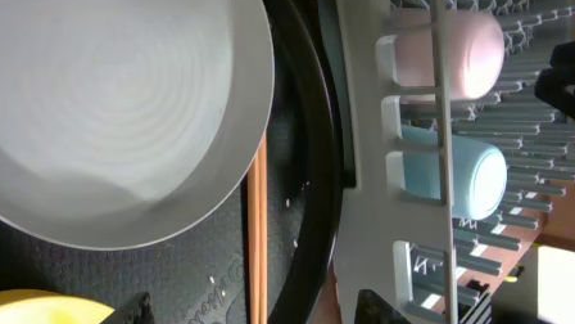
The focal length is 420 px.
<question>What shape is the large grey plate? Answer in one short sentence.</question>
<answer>It is round.</answer>
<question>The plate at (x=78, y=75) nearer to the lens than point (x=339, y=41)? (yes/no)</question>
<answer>yes</answer>
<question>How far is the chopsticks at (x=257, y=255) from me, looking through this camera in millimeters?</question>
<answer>About 294 mm from the camera.</answer>
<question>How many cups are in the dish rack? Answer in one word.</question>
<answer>Two</answer>
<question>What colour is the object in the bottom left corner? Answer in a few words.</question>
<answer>Bright yellow</answer>
